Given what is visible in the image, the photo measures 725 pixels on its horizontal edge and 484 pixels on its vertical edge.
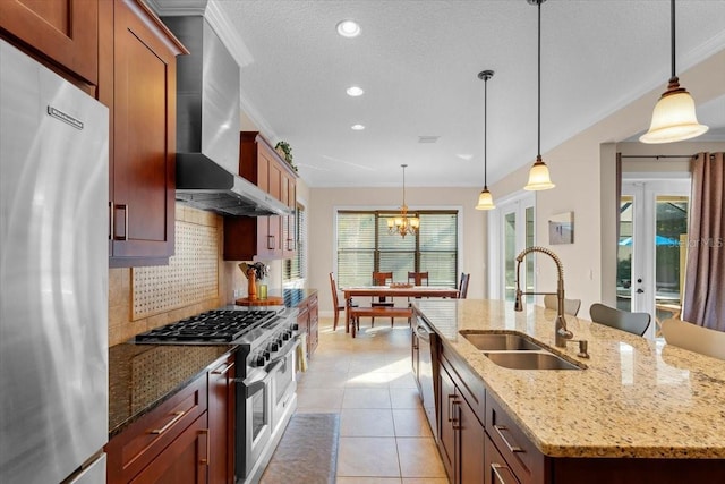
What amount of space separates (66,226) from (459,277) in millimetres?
7533

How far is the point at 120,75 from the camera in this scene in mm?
1434

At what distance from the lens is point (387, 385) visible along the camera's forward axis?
12.6 ft

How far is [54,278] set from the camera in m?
0.75

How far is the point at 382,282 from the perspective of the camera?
714 cm

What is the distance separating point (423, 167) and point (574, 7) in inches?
165

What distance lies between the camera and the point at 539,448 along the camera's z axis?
95 cm

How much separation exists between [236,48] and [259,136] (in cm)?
72

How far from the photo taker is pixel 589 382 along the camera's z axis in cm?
137

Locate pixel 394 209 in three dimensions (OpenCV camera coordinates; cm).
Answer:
(68, -69, 788)

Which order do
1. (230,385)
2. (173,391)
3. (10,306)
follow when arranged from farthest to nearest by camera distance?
(230,385) > (173,391) > (10,306)

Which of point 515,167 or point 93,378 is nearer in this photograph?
point 93,378

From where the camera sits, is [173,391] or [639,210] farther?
[639,210]

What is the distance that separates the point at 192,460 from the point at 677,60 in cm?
404

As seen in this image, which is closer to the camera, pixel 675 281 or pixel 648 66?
pixel 648 66

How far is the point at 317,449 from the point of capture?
264 centimetres

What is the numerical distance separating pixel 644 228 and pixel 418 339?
130 inches

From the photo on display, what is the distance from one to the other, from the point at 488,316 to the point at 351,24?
221 centimetres

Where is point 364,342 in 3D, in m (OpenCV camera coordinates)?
(0.03, 1.52, 5.68)

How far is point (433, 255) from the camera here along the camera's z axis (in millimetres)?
7898

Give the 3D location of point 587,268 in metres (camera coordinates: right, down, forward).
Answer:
(2.41, 0.28, 4.03)

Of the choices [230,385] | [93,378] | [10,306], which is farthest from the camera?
[230,385]

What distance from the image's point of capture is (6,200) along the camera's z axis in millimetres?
638
